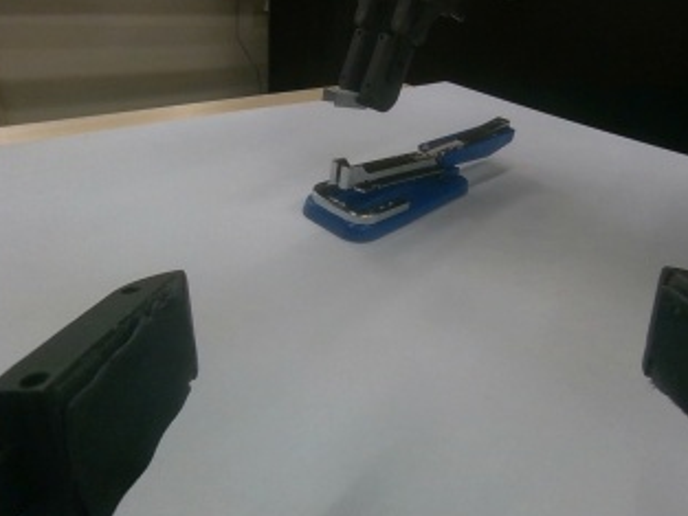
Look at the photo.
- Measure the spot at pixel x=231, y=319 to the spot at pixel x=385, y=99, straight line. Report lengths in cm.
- 15.5 cm
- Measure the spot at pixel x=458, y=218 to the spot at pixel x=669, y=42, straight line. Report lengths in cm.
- 74.0 cm
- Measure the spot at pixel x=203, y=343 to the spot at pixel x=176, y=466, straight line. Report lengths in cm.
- 5.8 cm
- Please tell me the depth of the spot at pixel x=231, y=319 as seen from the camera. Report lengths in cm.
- 22.5 cm
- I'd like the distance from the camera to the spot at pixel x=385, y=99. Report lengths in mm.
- 282 mm
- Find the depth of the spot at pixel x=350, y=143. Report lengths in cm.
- 42.6 cm
